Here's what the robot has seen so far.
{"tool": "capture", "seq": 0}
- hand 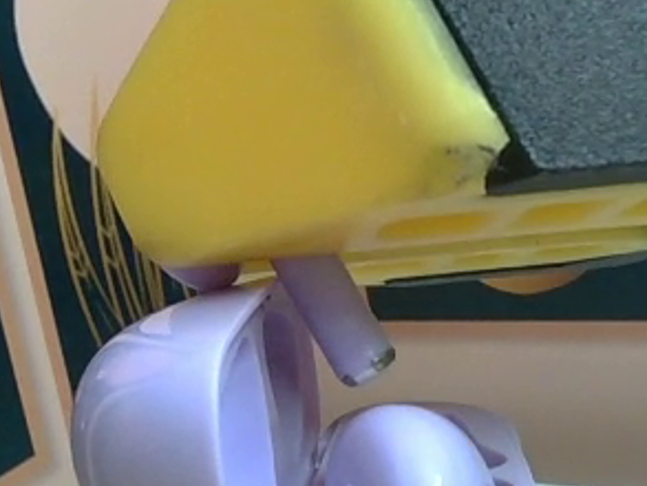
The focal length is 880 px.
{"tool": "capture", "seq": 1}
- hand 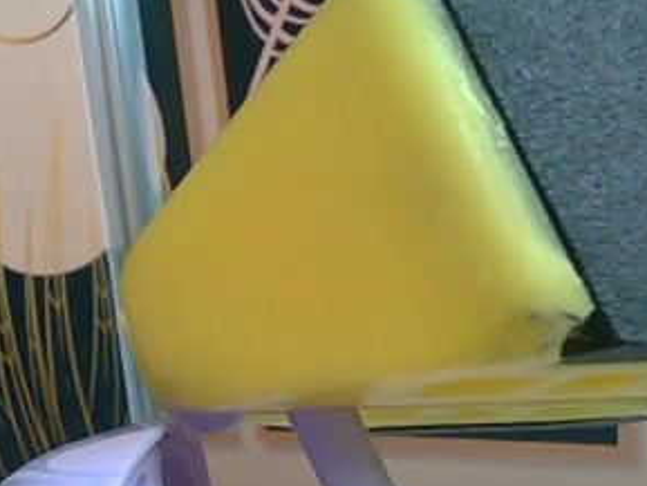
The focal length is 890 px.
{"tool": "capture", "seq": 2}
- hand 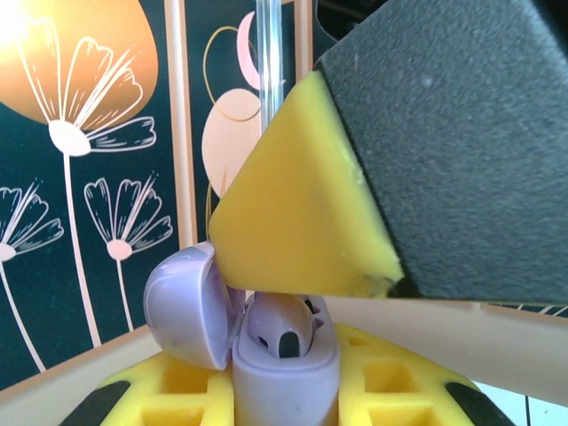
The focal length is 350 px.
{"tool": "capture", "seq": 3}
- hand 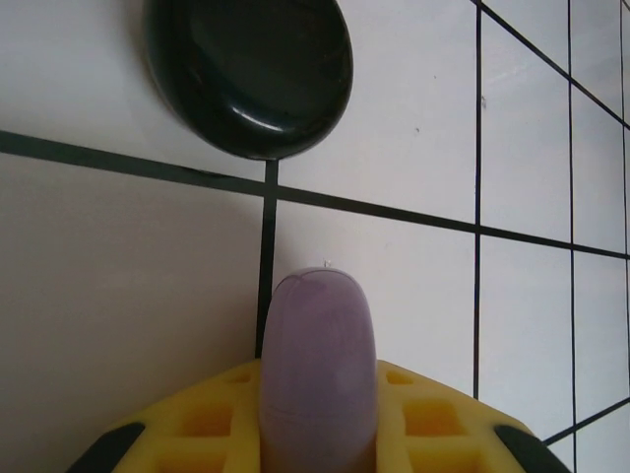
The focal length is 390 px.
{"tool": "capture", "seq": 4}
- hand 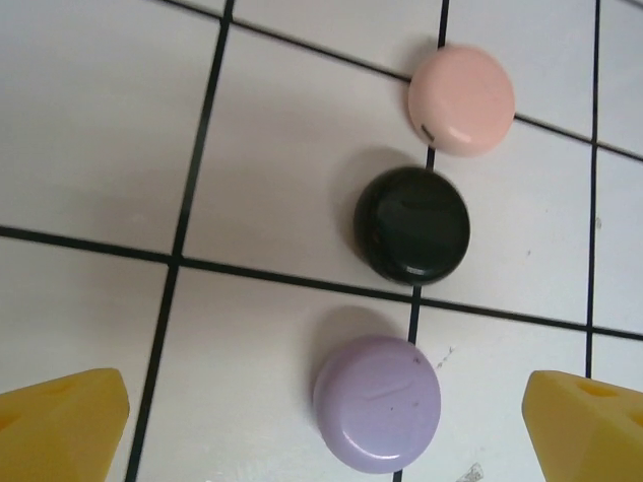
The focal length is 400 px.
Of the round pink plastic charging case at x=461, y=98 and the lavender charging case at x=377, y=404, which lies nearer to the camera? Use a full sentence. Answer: Looking at the round pink plastic charging case at x=461, y=98 and the lavender charging case at x=377, y=404, the camera sits closer to the lavender charging case.
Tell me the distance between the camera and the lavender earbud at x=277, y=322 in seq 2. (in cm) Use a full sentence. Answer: Measured from the camera, the lavender earbud at x=277, y=322 in seq 2 is 6.8 cm away.
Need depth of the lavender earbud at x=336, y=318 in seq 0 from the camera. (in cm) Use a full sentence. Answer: In camera coordinates, the lavender earbud at x=336, y=318 in seq 0 has a depth of 8.6 cm.
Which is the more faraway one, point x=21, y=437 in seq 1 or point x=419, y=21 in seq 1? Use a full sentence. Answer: Comparing point x=21, y=437 in seq 1 with point x=419, y=21 in seq 1, the object at greater depth is point x=21, y=437 in seq 1.
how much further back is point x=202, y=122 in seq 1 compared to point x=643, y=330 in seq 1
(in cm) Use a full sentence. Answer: Along the optical axis, point x=202, y=122 in seq 1 is offset behind point x=643, y=330 in seq 1 by 71.8 cm.
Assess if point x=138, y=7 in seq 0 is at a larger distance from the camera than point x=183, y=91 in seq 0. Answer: Yes.
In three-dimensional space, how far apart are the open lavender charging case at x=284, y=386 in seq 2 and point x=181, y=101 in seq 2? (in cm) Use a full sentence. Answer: distance from the open lavender charging case at x=284, y=386 in seq 2 to point x=181, y=101 in seq 2 is roughly 62.0 cm
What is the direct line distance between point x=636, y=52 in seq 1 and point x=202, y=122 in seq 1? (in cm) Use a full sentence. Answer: The direct distance between point x=636, y=52 in seq 1 and point x=202, y=122 in seq 1 works out to 72.9 cm.
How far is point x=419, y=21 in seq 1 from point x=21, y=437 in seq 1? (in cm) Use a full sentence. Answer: Point x=419, y=21 in seq 1 and point x=21, y=437 in seq 1 sit about 68.3 cm from each other.
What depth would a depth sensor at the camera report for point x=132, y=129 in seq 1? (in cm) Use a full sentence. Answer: The distance between the lens and point x=132, y=129 in seq 1 is 79.2 cm.
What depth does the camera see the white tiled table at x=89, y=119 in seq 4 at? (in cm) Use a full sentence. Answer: The white tiled table at x=89, y=119 in seq 4 appears at a camera distance of 14.3 cm.
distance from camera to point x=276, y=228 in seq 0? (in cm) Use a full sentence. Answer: Looking through the camera, point x=276, y=228 in seq 0 is about 7.5 cm away.
